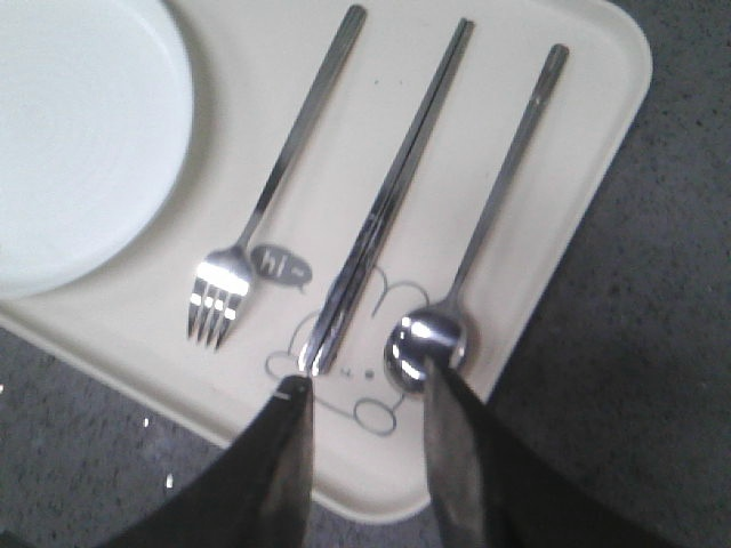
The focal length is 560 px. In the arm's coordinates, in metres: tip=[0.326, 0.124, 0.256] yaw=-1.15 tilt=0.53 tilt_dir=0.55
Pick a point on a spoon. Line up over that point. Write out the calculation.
Spoon: at (432, 333)
Where the gripper would land: (399, 382)
Error right in the image ≈ 0.016 m
Error up in the image ≈ 0.021 m
Image right, in the arm's axes = (cos(yaw), sin(yaw)) = (cos(-1.15), sin(-1.15)) = (0.408, -0.913)
Image up, in the arm's axes = (-sin(yaw), cos(yaw)) = (0.913, 0.408)
Move = error right × image right + error up × image up = 0.016 × (0.408, -0.913) + 0.021 × (0.913, 0.408) = (0.026, -0.006) m
Target = tip + move = (0.326, 0.124) + (0.026, -0.006) = (0.352, 0.118) m
Length of the move = √(0.026² + (-0.006)²) = 0.027 m
Lined up before moving (within 0.02 m)? 0.027 ≥ 0.02, so no
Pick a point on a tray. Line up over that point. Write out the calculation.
Tray: at (115, 322)
Where the gripper would land: (399, 382)
Error right in the image ≈ -0.135 m
Error up in the image ≈ 0.031 m
Image right, in the arm's axes = (cos(yaw), sin(yaw)) = (cos(-1.15), sin(-1.15)) = (0.408, -0.913)
Image up, in the arm's axes = (-sin(yaw), cos(yaw)) = (0.913, 0.408)
Move = error right × image right + error up × image up = -0.135 × (0.408, -0.913) + 0.031 × (0.913, 0.408) = (-0.027, 0.136) m
Target = tip + move = (0.326, 0.124) + (-0.027, 0.136) = (0.299, 0.260) m
Length of the move = √((-0.027)² + 0.136²) = 0.139 m
Lined up before moving (within 0.02 m)? 0.139 ≥ 0.02, so no
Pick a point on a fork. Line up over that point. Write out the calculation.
Fork: at (224, 274)
Where the gripper would land: (399, 382)
Error right in the image ≈ -0.080 m
Error up in the image ≈ 0.051 m
Image right, in the arm's axes = (cos(yaw), sin(yaw)) = (cos(-1.15), sin(-1.15)) = (0.408, -0.913)
Image up, in the arm's axes = (-sin(yaw), cos(yaw)) = (0.913, 0.408)
Move = error right × image right + error up × image up = -0.080 × (0.408, -0.913) + 0.051 × (0.913, 0.408) = (0.014, 0.094) m
Target = tip + move = (0.326, 0.124) + (0.014, 0.094) = (0.340, 0.218) m
Length of the move = √(0.014² + 0.094²) = 0.095 m
Lined up before moving (within 0.02 m)? 0.095 ≥ 0.02, so no
